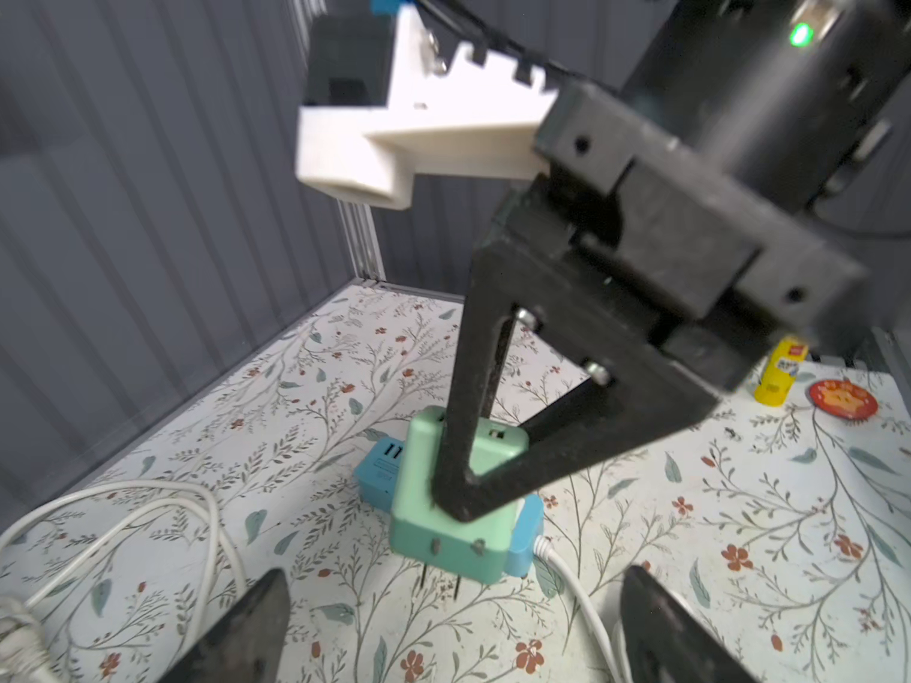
Prompt: Is the mint green plug left or right of the gripper, and by how much?
Response: 4 mm to the right

Prompt: How far ahead, along the approach direction, is the mint green plug from the gripper fingers?
Response: 25 mm

